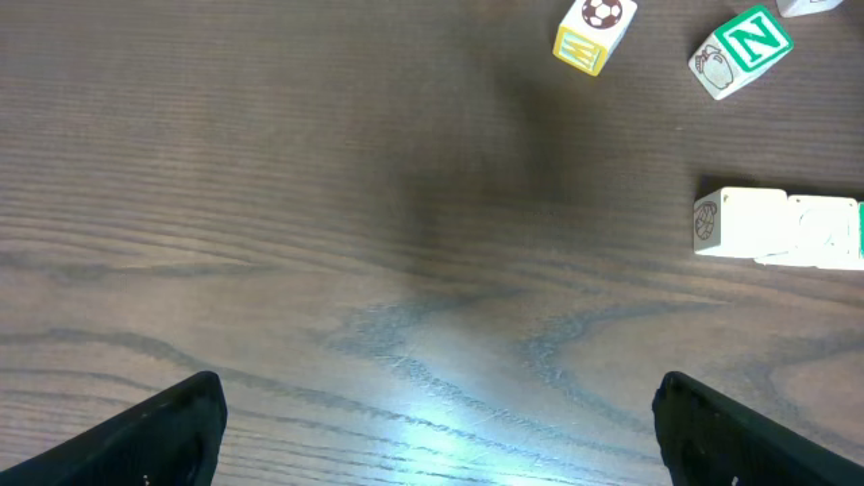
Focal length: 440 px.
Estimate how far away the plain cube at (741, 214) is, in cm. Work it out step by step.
True span ≈ 3.3 cm
Edges: (741, 188), (741, 257)
Span in the image = 257 - 188 = 69 px
Depth = focal length * true span / span in the image = 440 * 3.3 / 69 = 21.0 cm
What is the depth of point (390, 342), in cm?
24.9
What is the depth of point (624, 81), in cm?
25.5
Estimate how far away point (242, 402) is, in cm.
25.5
